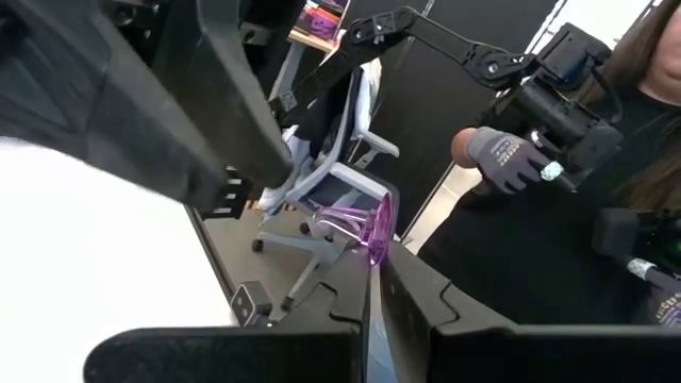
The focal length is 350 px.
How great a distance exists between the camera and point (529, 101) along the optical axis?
1.207 feet

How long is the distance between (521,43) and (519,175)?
7.470 feet

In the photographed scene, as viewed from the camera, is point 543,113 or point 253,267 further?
point 253,267

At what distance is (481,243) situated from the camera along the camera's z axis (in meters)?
0.676

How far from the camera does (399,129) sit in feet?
7.219

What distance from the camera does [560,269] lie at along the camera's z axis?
0.592m

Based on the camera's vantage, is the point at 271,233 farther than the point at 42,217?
Yes

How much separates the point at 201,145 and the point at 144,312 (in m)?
0.399

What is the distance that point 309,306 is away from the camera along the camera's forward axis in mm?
65

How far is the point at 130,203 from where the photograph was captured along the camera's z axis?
525 mm

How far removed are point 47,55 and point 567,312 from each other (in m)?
0.726

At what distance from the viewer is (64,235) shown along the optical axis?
430mm

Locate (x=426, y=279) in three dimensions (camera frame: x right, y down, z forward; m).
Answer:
(0.018, 0.019, 0.077)

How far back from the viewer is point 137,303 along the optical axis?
1.309ft

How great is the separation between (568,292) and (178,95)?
0.679 meters

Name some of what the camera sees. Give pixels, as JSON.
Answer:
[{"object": "small clear purple trinket", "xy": [366, 226]}]

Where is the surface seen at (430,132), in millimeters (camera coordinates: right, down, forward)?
(529, -381, 2100)

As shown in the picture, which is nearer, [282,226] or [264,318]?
[264,318]
